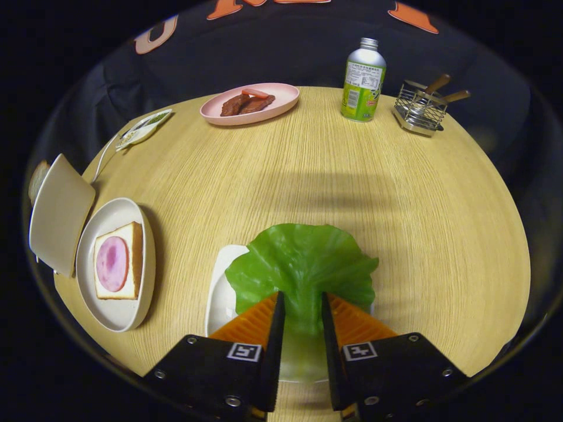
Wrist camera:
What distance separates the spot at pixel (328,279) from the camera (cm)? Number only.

13.4

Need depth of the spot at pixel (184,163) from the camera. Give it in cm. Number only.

26.8

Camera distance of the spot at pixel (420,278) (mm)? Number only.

139

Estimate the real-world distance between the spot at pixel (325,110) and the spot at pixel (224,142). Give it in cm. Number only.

18.9

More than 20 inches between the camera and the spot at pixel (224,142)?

no

